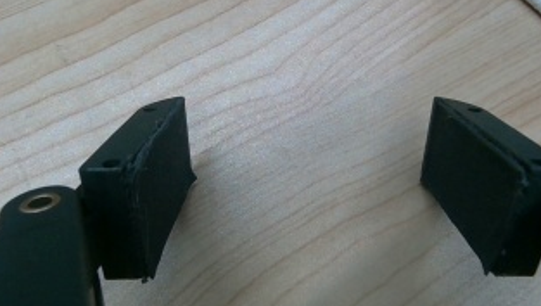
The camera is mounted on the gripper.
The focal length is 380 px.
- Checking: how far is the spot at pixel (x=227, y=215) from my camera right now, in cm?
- 10.2 cm
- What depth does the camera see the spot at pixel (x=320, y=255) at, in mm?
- 98 mm
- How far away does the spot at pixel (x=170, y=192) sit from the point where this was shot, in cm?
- 8.8 cm
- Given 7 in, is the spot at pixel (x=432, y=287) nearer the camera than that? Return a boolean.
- true
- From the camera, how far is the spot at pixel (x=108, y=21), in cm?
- 13.0 cm
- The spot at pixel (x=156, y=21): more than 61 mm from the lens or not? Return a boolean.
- true
